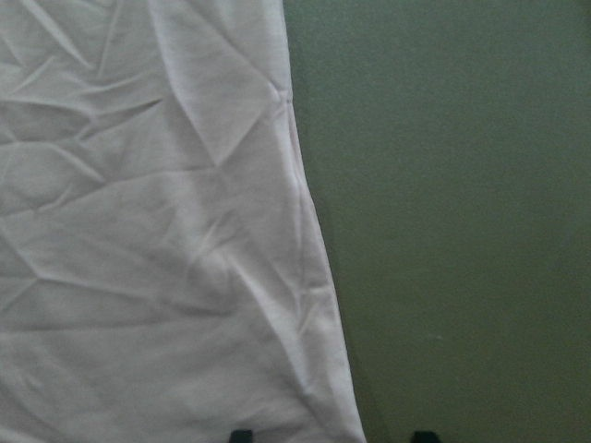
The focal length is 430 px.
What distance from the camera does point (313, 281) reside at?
14.8cm

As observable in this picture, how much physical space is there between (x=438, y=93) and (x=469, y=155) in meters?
0.03

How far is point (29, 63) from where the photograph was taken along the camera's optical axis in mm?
157

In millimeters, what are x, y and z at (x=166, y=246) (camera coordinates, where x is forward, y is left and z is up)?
(150, 46, -9)

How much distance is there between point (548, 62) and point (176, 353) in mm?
168

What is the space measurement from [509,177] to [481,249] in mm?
28

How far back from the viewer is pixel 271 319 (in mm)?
147

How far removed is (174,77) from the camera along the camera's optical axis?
15.5 centimetres

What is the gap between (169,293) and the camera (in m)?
0.15

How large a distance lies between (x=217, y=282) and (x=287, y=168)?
0.155 feet

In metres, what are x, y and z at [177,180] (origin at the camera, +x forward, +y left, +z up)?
(0.152, 0.042, 0.014)

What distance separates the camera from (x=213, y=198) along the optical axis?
15.1 cm

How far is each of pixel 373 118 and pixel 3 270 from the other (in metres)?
0.14

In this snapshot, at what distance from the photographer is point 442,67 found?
0.507ft

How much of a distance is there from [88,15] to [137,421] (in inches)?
5.80

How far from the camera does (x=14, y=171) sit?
153 mm

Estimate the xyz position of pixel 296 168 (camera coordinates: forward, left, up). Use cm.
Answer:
(15.2, 0.0, 1.8)

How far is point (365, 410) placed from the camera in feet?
0.47
